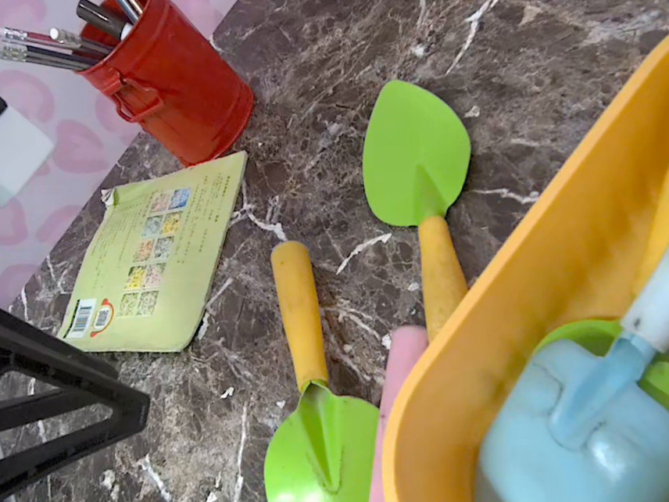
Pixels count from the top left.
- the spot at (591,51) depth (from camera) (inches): 12.3
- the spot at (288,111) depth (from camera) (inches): 17.9
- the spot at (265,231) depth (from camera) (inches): 15.7
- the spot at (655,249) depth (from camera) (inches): 7.8
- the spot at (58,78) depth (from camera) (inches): 22.7
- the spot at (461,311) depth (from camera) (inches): 8.0
